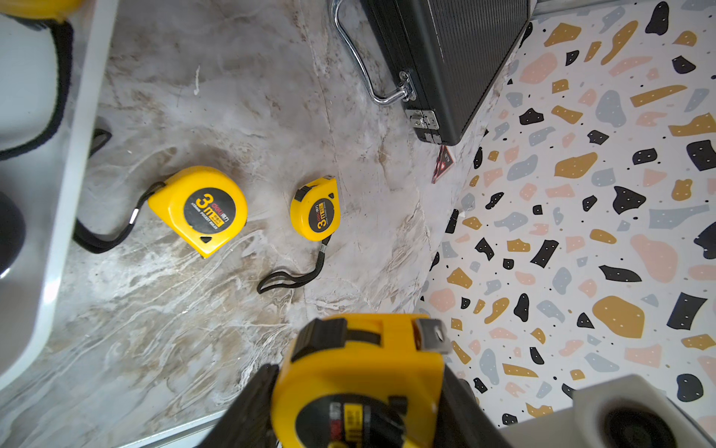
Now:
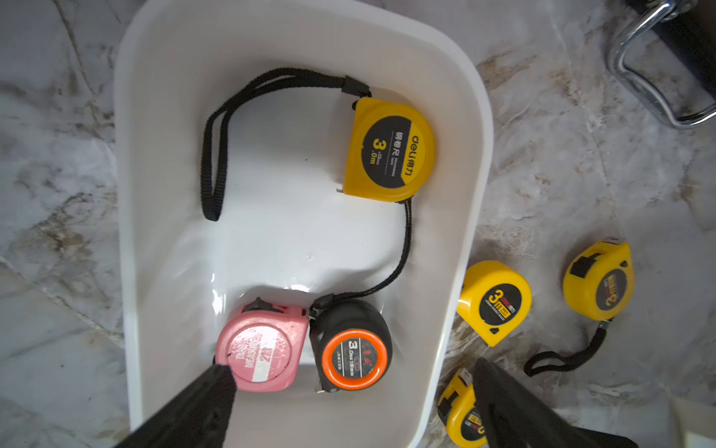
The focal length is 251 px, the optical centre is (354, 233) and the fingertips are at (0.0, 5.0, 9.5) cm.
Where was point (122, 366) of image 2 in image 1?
out of view
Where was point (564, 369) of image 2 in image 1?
[292, 286]
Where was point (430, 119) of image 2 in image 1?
out of view
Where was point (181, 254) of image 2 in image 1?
out of view
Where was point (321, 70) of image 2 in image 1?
out of view
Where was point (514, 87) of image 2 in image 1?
out of view
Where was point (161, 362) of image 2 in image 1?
out of view
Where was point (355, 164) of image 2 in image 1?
out of view
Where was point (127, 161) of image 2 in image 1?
out of view
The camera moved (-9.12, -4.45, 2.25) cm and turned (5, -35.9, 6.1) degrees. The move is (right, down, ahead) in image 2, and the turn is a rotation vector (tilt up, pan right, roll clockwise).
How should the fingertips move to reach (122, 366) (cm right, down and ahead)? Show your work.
In image 1: out of view, so can't triangulate
Depth ≈ 18.4 cm
Right of the camera ≈ -17.0 cm
Down from the camera ≈ 9.1 cm
From the fingertips = (right, down, depth) - fingertips = (-17.0, 9.1, 18.4) - (0.0, 5.0, 9.5) = (-17.0, 4.1, 8.9) cm
If I closed now, would that point be between the fingertips? no
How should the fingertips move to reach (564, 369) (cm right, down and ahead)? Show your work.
In image 1: (292, 286)
Lens distortion: small
With the camera's turn undone = (292, 286) rotated by (-5, 35.9, -6.1) degrees = (464, 311)
Shift in x = 464 - 564 = -100 px
Pixels from centre = 464 - 354 = 110 px
Depth = (focal length * move right - pixels from centre * move ahead) / shift = (251 * (-9.12) - 110 * 2.25) / (-100) = (-2289.12 - 247.5) / (-100) = -2536.62 / (-100) = 25.4 cm
Right of the camera ≈ 21.3 cm
Down from the camera ≈ 12.8 cm
From the fingertips = (right, down, depth) - fingertips = (21.3, 12.8, 25.4) - (0.0, 5.0, 9.5) = (21.3, 7.8, 15.9) cm
If I closed now, would that point be between the fingertips? no
